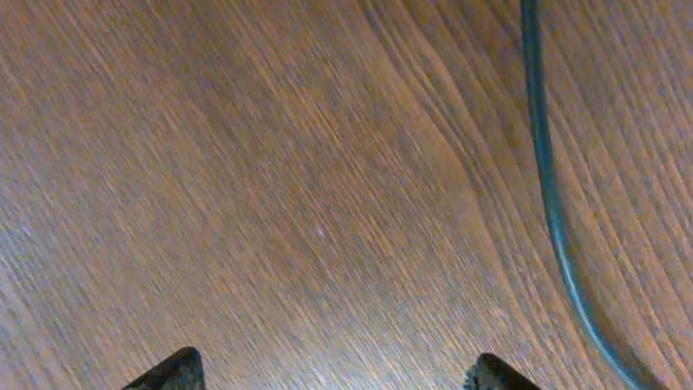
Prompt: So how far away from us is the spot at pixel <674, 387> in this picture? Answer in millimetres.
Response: 137 mm

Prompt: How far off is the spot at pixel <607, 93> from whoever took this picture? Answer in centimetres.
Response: 12.5 cm

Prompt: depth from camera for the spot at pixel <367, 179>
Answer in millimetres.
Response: 130 mm

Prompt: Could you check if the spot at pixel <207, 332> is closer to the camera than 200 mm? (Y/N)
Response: Y

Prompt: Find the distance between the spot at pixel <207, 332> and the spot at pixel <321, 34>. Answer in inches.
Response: 3.7 in

